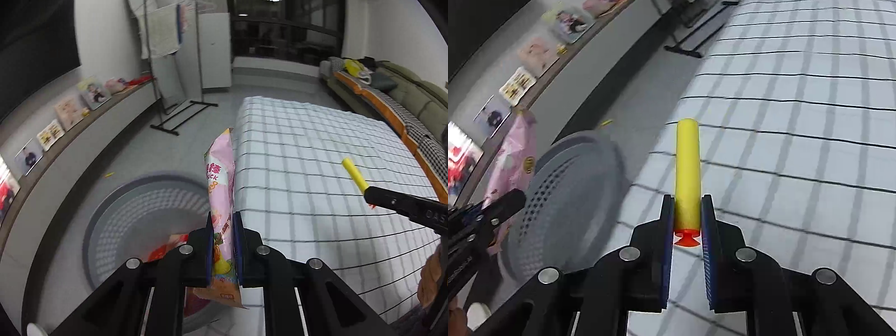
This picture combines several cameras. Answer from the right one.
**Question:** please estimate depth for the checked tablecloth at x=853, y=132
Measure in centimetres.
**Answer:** 21.3

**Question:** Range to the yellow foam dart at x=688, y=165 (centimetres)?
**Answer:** 13.3

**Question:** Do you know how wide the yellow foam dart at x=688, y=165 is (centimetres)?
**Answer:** 1.3

